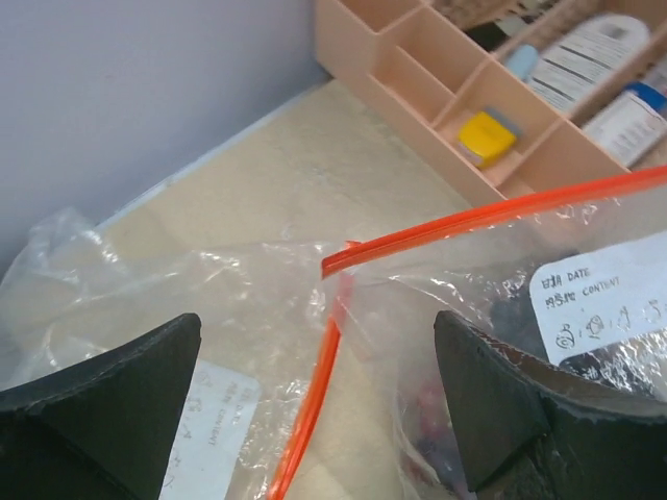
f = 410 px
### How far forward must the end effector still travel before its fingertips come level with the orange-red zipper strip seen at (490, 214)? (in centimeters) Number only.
7.8

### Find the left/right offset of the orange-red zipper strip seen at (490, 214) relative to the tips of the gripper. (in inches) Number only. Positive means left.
-3.5

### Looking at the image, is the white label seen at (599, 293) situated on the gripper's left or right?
right

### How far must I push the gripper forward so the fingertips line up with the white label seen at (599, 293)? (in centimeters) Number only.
5.4

